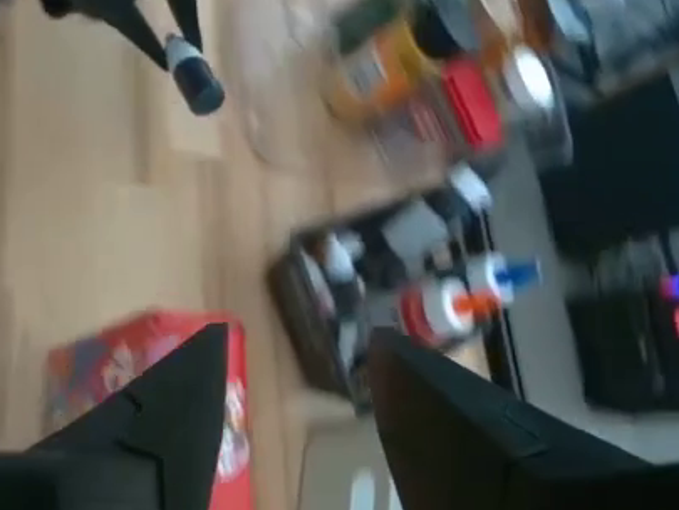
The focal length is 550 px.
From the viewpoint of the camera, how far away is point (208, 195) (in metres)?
0.34

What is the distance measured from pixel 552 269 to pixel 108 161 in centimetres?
234.0

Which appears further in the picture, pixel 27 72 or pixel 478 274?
pixel 478 274

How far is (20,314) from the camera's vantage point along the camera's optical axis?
0.813 ft

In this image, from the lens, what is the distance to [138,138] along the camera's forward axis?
0.32 metres

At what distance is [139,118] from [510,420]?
1.008 ft

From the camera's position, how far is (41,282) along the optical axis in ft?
0.85

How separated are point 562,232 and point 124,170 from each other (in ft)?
8.11

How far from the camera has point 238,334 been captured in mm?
190

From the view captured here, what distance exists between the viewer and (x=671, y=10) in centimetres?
284.9

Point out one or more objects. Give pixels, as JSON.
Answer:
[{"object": "small red box", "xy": [173, 336]}]

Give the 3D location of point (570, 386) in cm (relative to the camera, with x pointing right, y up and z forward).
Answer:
(88.5, -51.1, 226.0)

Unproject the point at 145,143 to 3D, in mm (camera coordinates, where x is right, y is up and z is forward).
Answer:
(-119, 68, 318)

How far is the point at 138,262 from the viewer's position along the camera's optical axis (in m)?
0.30

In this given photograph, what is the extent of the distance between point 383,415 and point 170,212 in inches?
9.97

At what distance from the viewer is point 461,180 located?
38.2 centimetres

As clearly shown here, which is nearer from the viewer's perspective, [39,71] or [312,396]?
[39,71]

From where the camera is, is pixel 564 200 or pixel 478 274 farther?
pixel 564 200
